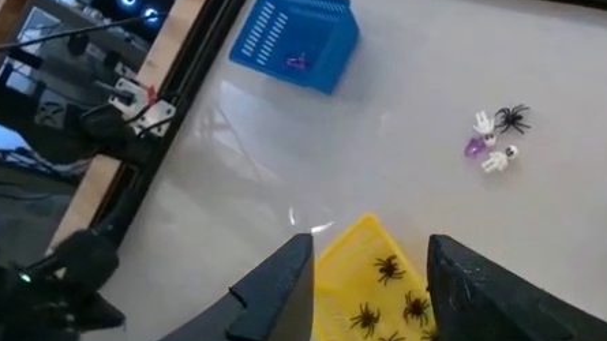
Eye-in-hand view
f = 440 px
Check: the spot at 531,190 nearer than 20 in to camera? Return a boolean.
true
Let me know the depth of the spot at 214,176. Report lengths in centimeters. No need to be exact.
roughly 63 cm
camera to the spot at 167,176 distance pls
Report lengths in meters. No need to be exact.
roughly 0.70 m
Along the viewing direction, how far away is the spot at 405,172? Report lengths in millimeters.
roughly 459 mm
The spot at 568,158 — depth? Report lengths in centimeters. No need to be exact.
roughly 37 cm
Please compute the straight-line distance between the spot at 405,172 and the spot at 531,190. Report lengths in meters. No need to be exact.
roughly 0.13 m
